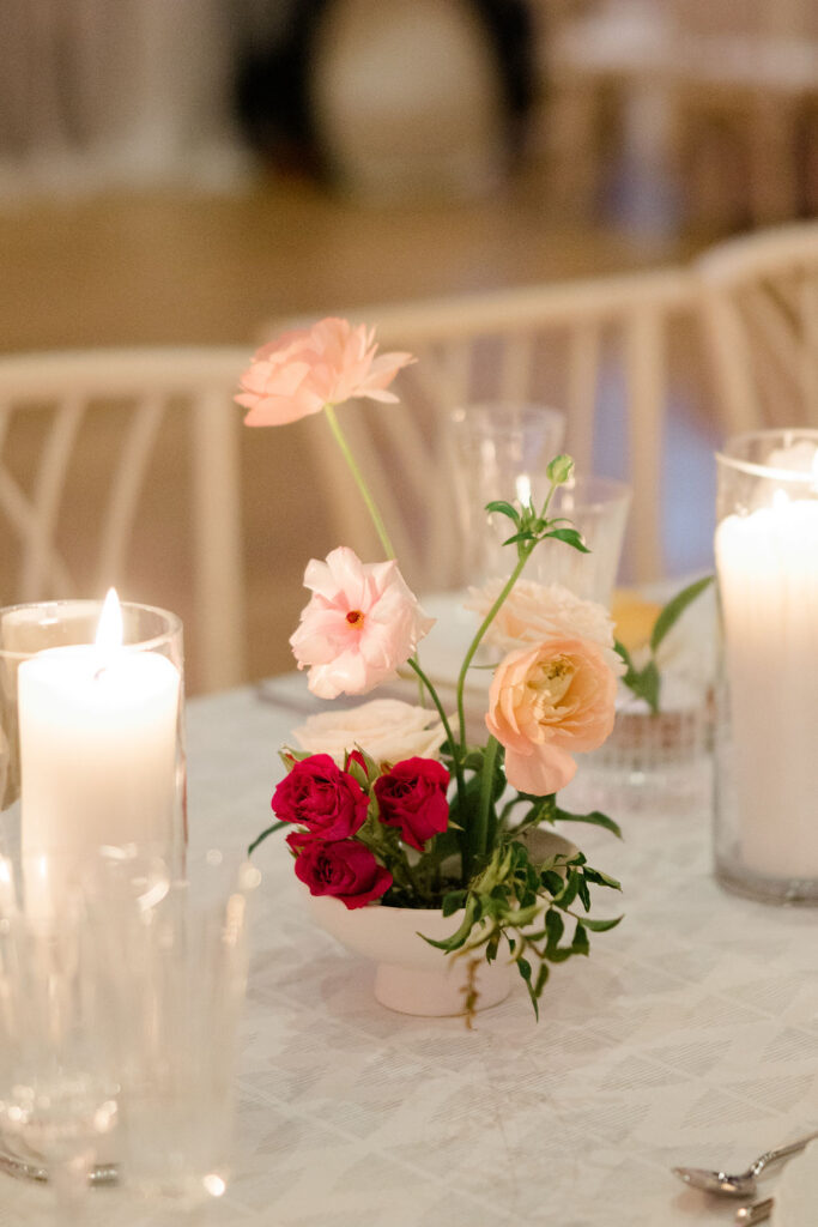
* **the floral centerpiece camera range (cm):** 124.0
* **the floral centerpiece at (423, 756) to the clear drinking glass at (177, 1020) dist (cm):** 23.5
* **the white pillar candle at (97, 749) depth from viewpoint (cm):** 117.5
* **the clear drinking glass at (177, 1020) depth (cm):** 104.6
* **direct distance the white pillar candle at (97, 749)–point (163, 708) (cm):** 3.7
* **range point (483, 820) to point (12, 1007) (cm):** 28.5
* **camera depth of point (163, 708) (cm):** 119.3
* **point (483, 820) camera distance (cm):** 126.5
